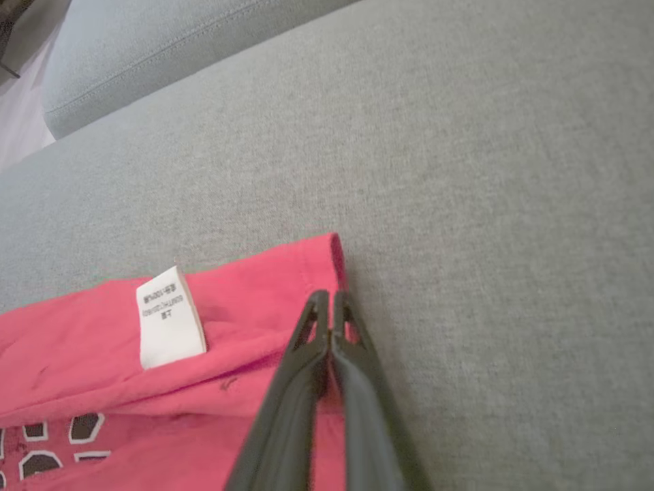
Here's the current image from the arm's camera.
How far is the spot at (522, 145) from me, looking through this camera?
About 6.0 inches.
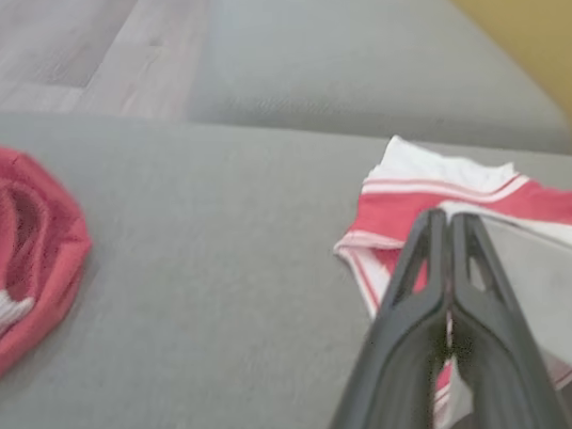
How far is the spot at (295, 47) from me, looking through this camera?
About 30.0 inches.
